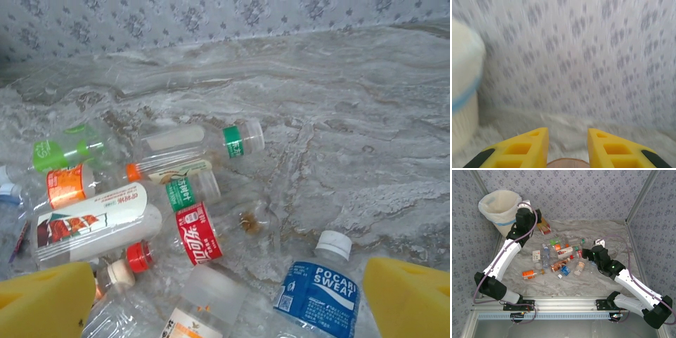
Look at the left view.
**how much the gripper must go left-right, up-down and front-back for touching the Pocari Sweat bottle near column 320, row 289? Answer in cm. Use signs: + is right and down and forward.**
[+8, +11, +9]

